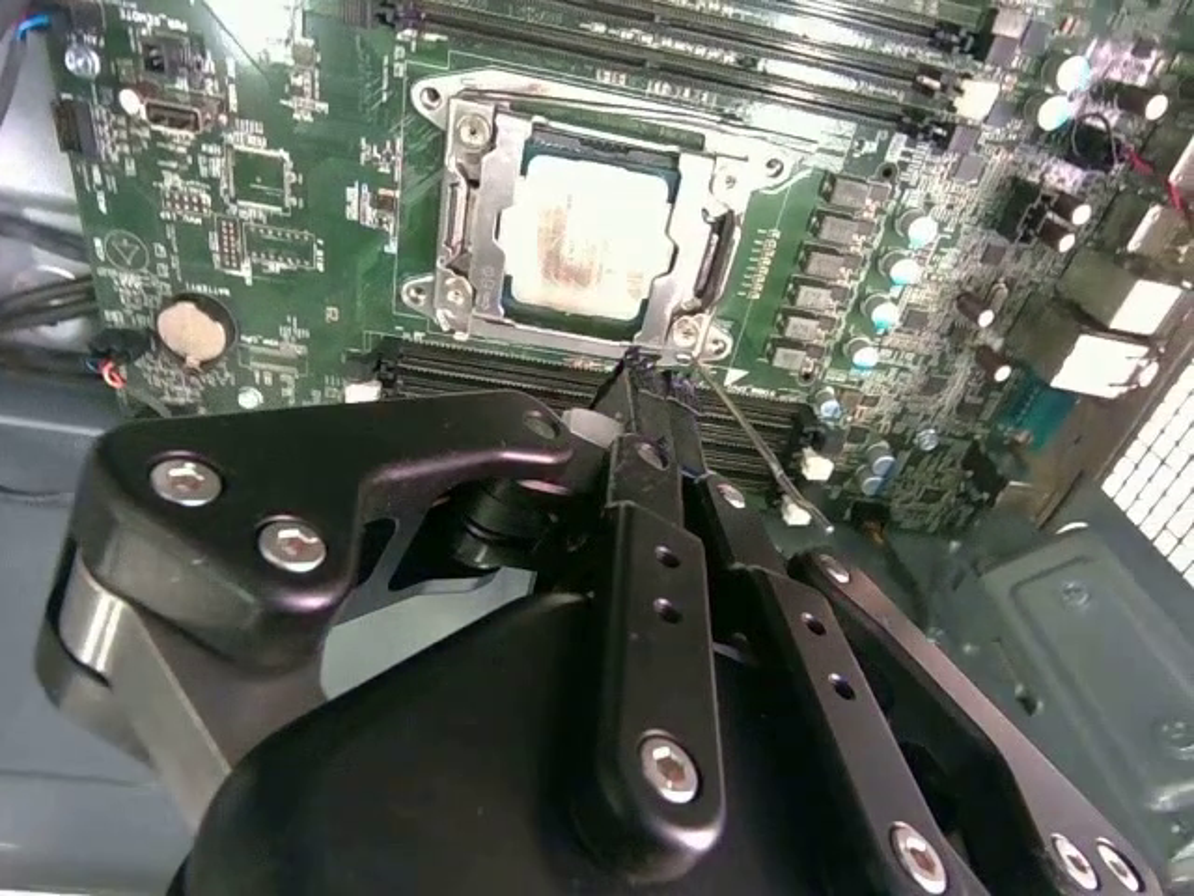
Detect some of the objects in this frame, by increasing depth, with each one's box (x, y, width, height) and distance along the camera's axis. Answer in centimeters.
cylindrical capacitor: [1043, 52, 48, 41]; 18.3 cm
cylindrical capacitor: [1108, 82, 62, 39]; 18.4 cm
cylindrical capacitor: [1024, 93, 51, 40]; 18.8 cm
cylindrical capacitor: [1050, 192, 43, 36]; 19.9 cm
cylindrical capacitor: [896, 209, 42, 39]; 20.4 cm
cylindrical capacitor: [1037, 218, 39, 36]; 20.5 cm
green motherboard: [47, 0, 1147, 530]; 20.5 cm
cylindrical capacitor: [879, 252, 44, 34]; 21.1 cm
cylindrical capacitor: [862, 293, 37, 41]; 21.8 cm
cylindrical capacitor: [955, 291, 39, 38]; 21.9 cm
cylindrical capacitor: [845, 336, 34, 34]; 22.7 cm
black cable: [0, 211, 88, 50]; 22.7 cm
cylindrical capacitor: [976, 345, 37, 38]; 23.0 cm
black cable: [0, 297, 99, 37]; 23.3 cm
cylindrical capacitor: [813, 386, 28, 34]; 23.7 cm
cylindrical capacitor: [864, 441, 32, 35]; 25.0 cm
cylindrical capacitor: [854, 467, 30, 30]; 25.6 cm

